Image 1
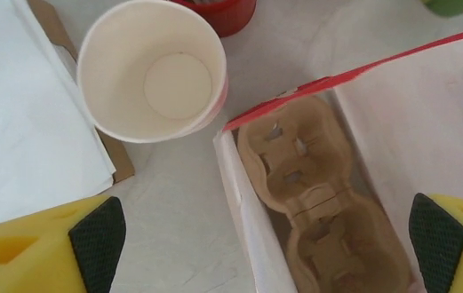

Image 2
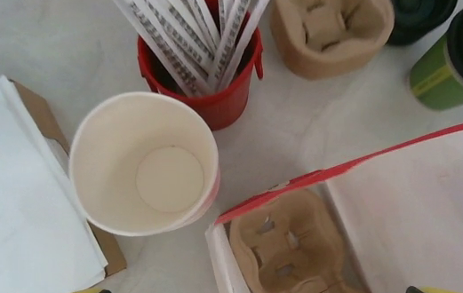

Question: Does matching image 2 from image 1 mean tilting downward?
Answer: No

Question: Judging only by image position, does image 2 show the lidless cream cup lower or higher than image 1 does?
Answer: Lower

